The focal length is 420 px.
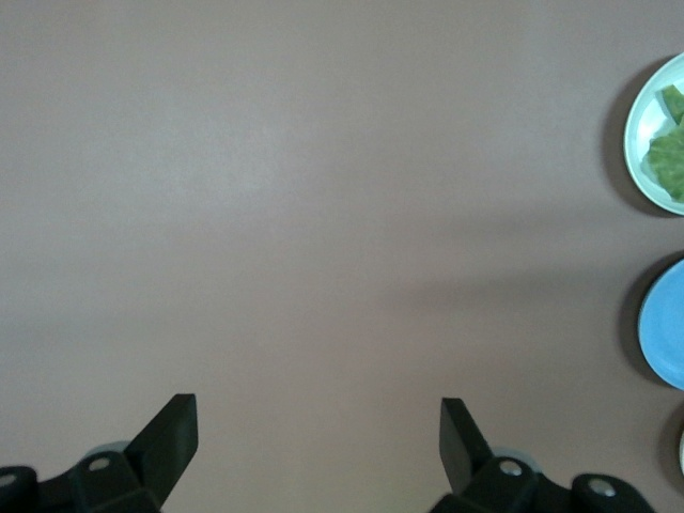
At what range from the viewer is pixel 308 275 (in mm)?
554

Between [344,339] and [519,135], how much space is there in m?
0.348

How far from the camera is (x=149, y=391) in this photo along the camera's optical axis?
59.1 centimetres

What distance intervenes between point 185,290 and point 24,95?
0.320 metres

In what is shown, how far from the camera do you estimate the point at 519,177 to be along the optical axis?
52.4 cm

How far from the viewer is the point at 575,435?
58.0 centimetres

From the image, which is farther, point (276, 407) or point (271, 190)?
point (276, 407)

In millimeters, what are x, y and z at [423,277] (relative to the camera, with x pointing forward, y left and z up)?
(550, -104, -21)

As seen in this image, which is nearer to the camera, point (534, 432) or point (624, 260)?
point (624, 260)

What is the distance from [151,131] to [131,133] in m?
0.026

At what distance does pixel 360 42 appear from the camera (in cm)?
50.4

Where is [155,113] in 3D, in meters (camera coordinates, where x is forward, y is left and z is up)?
(0.526, 0.243, 0.188)

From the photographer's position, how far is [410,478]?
1.965ft

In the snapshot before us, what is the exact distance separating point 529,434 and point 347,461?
26.1 centimetres

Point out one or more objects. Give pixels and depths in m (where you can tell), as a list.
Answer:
- mint plate (641, 127): 0.505 m
- empty blue plate (665, 326): 0.539 m
- lettuce (670, 159)

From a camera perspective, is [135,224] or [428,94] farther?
[135,224]

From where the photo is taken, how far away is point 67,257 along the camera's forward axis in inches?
22.10

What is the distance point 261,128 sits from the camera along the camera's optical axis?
52.5 cm
